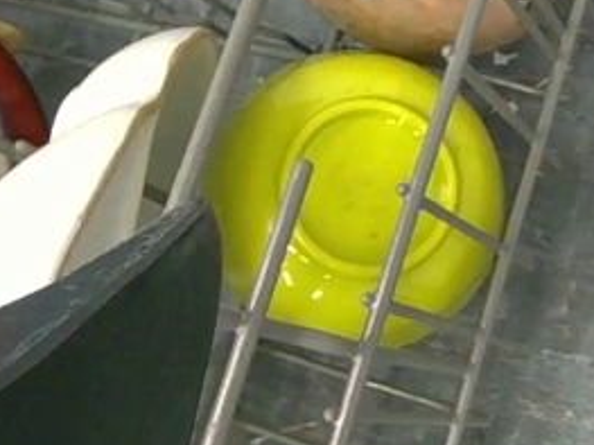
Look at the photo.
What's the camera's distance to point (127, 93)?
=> Maybe 0.285m.
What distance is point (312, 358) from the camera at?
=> I'd estimate 0.440m.
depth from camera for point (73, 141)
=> 0.260m or so.
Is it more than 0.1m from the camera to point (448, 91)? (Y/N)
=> Y.
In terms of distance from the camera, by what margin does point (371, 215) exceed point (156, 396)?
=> 0.195m behind.
